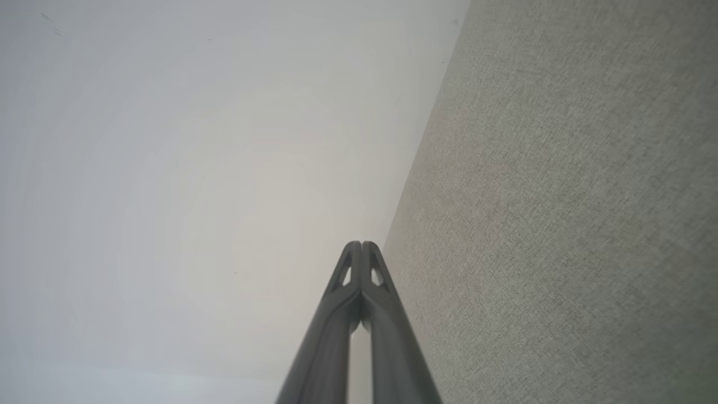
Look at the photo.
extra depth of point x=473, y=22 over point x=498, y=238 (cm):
9.9
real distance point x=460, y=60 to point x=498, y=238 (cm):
21.7
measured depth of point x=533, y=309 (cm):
16.0
